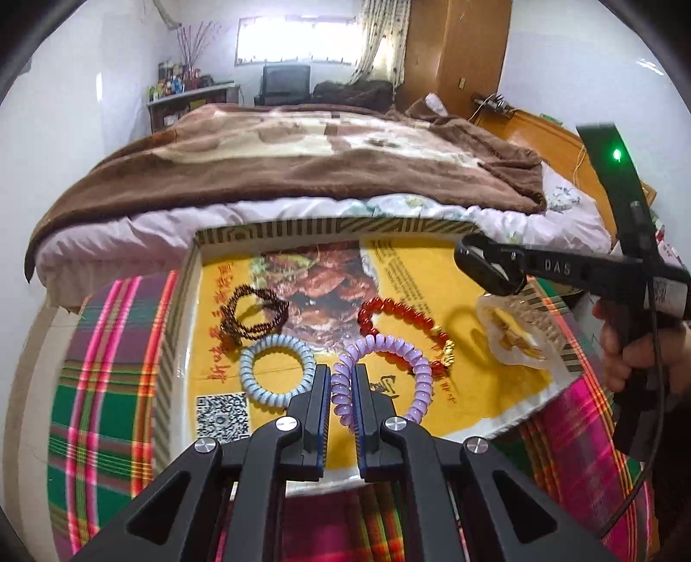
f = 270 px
[request] What distance is pixel (397, 254) from the camera at?
(1) 28.2cm
(2) 51.0cm
[reply] (1)
[request] At what distance from the camera does pixel (375, 370) appear?
(1) 64.0cm
(2) 18.5cm
(3) 34.4cm
(4) 10.0cm
[reply] (2)
[request] distance from pixel (177, 232) to pixel (141, 217)?
(1) 14.3cm
(2) 9.3cm
(3) 4.0cm
(4) 6.1cm
[reply] (2)
[request] What is the depth value of pixel (538, 214)?
(1) 112.5cm
(2) 199.4cm
(3) 63.4cm
[reply] (3)
